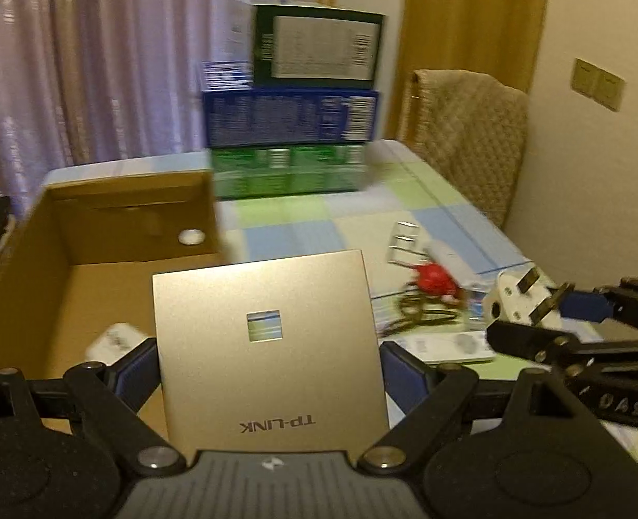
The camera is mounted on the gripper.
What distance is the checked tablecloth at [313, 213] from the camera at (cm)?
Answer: 62.8 cm
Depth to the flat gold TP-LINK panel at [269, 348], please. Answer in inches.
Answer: 5.4 in
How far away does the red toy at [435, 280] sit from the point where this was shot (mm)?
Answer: 481 mm
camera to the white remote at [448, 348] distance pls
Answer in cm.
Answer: 42.3 cm
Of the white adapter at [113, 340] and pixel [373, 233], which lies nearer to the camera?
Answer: the white adapter at [113, 340]
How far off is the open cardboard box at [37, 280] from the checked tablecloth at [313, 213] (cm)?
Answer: 42.2 cm
